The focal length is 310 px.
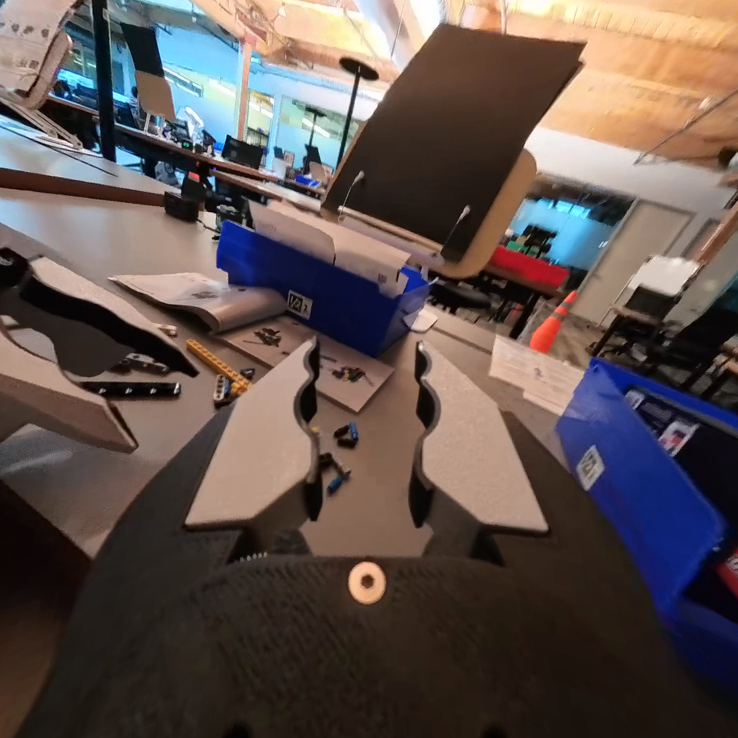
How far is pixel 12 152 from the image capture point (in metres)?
0.719

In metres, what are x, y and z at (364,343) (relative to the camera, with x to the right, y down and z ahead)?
(-0.006, -0.035, 0.425)

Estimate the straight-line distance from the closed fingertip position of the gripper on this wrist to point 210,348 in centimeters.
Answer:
25.1

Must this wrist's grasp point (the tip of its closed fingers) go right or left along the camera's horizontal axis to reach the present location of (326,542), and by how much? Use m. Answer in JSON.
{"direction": "left", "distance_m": 0.027}

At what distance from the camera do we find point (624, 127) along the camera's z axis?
469.2 cm

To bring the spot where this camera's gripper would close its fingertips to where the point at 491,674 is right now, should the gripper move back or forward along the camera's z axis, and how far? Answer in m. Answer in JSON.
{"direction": "back", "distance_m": 0.112}

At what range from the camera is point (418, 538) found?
214mm

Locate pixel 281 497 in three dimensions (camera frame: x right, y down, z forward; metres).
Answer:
(-0.019, 0.028, 0.067)

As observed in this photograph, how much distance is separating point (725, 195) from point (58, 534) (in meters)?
8.112

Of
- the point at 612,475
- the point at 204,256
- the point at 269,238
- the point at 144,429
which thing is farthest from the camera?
the point at 204,256

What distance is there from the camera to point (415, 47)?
389.0 centimetres

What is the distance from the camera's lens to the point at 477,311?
13.988 ft

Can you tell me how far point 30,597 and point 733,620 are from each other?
1.195 ft

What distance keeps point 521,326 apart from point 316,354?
217.4cm

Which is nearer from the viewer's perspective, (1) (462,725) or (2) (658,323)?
(1) (462,725)

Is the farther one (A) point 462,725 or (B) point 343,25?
(B) point 343,25

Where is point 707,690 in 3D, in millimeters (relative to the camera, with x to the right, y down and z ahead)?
(202, 192, 185)

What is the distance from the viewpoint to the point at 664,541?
0.185 metres

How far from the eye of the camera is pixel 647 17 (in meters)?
3.187

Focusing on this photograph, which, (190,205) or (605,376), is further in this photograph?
(190,205)

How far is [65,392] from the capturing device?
136 mm

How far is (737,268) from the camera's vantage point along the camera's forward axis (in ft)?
16.257

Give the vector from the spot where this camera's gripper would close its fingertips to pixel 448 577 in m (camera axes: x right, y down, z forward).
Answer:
(0.013, 0.049, -0.102)

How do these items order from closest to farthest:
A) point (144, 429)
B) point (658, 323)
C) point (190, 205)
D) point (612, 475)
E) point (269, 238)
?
1. point (144, 429)
2. point (612, 475)
3. point (269, 238)
4. point (190, 205)
5. point (658, 323)

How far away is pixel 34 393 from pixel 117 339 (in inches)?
2.83

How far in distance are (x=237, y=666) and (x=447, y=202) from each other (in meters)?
0.592

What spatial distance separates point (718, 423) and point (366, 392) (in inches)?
11.79
